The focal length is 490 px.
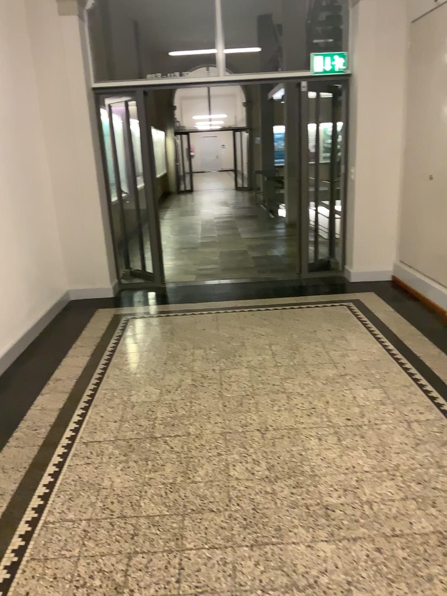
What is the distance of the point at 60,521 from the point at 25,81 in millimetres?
3811

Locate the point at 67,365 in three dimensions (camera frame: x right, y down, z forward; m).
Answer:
(-1.14, 0.55, 3.64)

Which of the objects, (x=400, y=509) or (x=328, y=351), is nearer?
(x=400, y=509)

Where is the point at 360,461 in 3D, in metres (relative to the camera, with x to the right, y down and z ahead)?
(0.67, 0.82, 2.39)

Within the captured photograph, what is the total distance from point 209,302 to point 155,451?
2.48 metres

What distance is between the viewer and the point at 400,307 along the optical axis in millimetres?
4539

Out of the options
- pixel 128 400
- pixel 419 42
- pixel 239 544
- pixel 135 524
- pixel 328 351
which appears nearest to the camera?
pixel 239 544

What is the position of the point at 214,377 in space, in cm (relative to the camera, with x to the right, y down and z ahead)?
(-6, 58, 336)

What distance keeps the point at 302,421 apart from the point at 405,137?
3425 millimetres

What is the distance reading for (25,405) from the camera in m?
3.11

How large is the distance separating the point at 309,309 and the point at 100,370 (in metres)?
2.04

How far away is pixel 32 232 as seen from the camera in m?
4.44

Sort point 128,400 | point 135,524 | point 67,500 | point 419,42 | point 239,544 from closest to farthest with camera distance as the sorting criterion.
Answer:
point 239,544 → point 135,524 → point 67,500 → point 128,400 → point 419,42

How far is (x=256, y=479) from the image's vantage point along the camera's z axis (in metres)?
2.30

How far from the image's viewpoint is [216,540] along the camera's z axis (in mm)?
1953

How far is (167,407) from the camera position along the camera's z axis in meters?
3.00

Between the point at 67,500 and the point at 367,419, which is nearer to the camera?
the point at 67,500

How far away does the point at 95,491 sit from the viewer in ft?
7.48

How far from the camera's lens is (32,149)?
4.55 meters

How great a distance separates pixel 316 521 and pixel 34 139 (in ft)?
13.5

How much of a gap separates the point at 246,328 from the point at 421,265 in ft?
5.91

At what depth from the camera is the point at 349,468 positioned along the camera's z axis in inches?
92.4

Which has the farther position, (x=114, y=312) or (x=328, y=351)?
(x=114, y=312)
